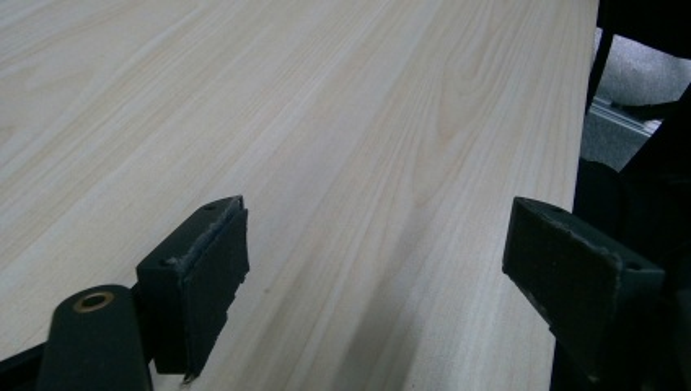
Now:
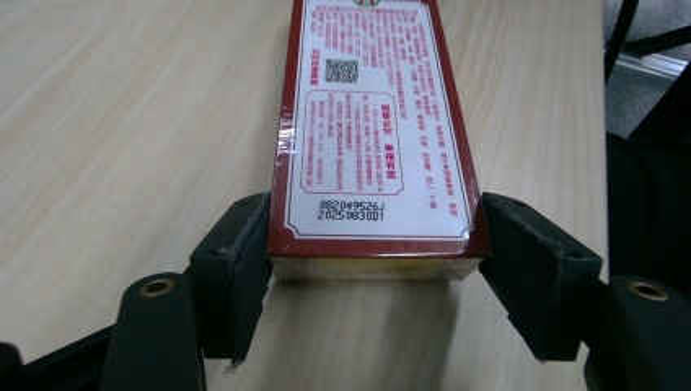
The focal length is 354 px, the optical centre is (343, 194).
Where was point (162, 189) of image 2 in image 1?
[245, 121]
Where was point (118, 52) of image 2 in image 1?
[217, 25]
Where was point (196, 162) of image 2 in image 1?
[271, 107]
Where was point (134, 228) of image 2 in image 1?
[224, 143]
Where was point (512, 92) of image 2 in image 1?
[514, 96]
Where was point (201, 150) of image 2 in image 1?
[275, 100]
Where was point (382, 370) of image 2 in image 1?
[396, 261]
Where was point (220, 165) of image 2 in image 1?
[289, 112]
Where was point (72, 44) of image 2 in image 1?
[184, 15]
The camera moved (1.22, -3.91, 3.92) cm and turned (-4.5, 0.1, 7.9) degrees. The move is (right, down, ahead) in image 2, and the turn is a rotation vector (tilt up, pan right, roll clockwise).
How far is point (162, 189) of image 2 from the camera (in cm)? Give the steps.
In image 1: (245, 121)
Lens distortion: small
With the camera's turn undone = (245, 121) rotated by (4.5, -0.1, -7.9) degrees = (231, 106)
Parallax in y = 106 - 189 = -83 px
Pixels from centre = 106 - 194 = -88 px
Depth = (focal length · move down - pixels from centre · move ahead) / parallax = (354 · (-3.91) - (-88) · 3.92) / (-83) = (-1384.14 - (-344.96)) / (-83) = -1039.18 / (-83) = 12.5 cm
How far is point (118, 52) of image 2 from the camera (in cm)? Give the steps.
In image 1: (217, 25)
Lens distortion: small
With the camera's turn undone = (217, 25) rotated by (4.5, -0.1, -7.9) degrees = (186, 10)
Parallax in x = 186 - 118 = 68 px
Pixels from centre = 186 - 343 = -157 px
Depth = (focal length · move right - pixels from centre · move ahead) / parallax = (354 · 1.22 - (-157) · 3.92) / 68 = (431.88 - (-615.44)) / 68 = 1047.32 / 68 = 15.4 cm
